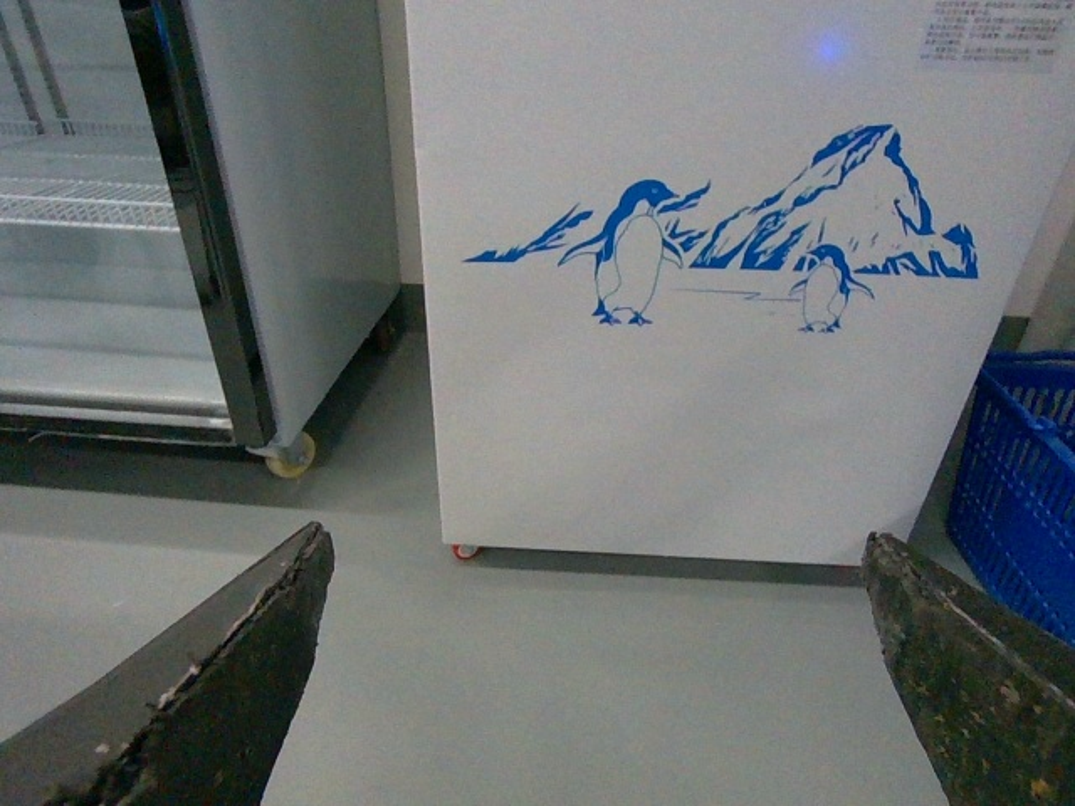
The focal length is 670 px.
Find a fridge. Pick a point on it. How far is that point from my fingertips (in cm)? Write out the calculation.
Where the fingertips would meet: pixel (596, 553), depth ≈ 10.2 cm
Fridge: pixel (729, 230), depth ≈ 53.2 cm
Ahead = object depth − fingertip depth = 53.2 − 10.2 = 43.0 cm
Right of the fingertips ≈ 14.4 cm
Down from the fingertips ≈ -16.6 cm
Straight-line distance = √(ahead² + right² + down²) = √(43.0² + 14.4² + (-16.6)²) = 48.3 cm
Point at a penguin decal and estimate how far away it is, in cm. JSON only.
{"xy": [827, 289], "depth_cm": 54.9}
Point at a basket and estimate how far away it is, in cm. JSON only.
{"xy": [1013, 499], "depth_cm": 69.7}
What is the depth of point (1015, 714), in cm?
7.1
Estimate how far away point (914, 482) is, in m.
0.652
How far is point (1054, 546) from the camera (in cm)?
64.1
